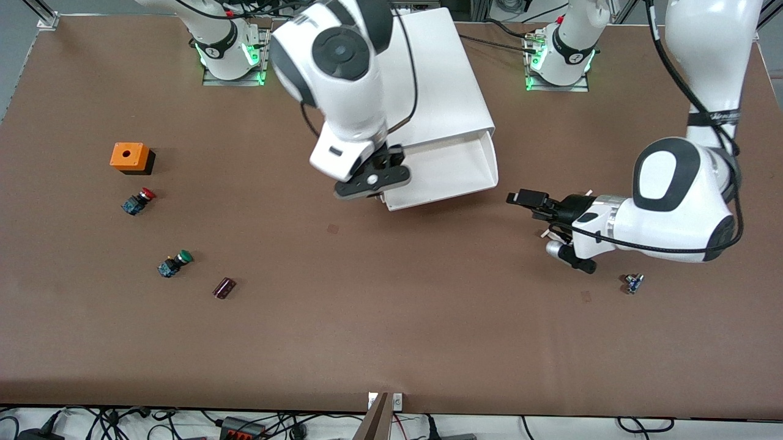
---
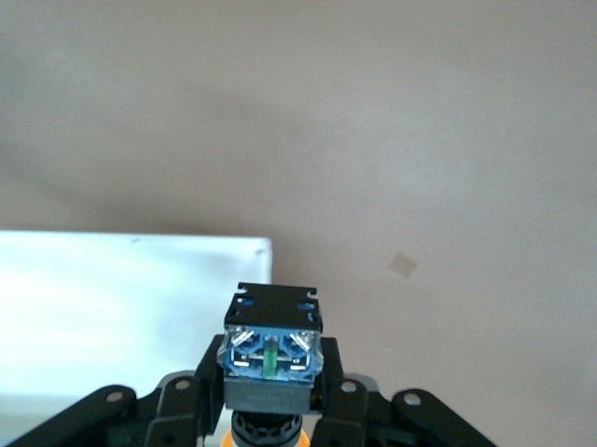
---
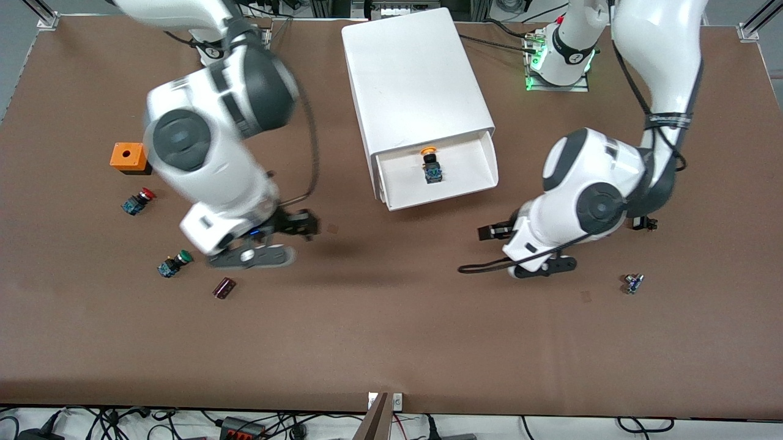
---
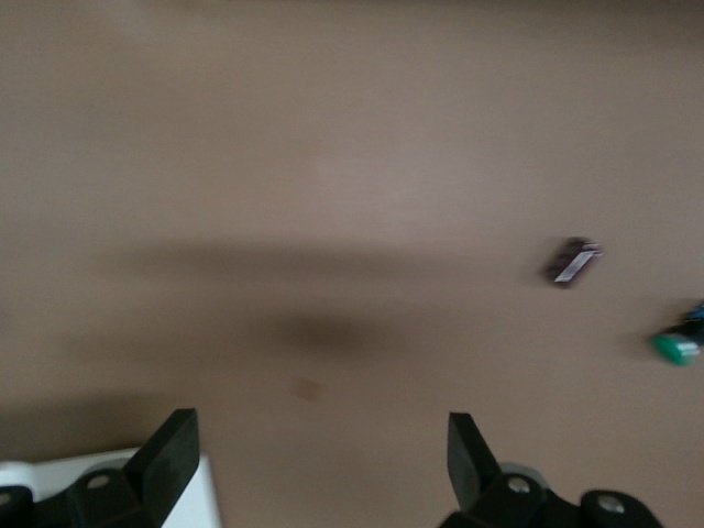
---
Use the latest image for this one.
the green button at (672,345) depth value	44 cm
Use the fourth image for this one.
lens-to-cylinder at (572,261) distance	43 cm
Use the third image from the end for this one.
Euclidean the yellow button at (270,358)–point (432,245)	37 cm
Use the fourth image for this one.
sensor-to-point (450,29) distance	43 cm
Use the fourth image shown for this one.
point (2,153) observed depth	47 cm
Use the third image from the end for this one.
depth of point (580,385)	47 cm
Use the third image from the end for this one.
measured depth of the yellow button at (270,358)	14 cm
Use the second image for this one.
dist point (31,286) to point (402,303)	40 cm
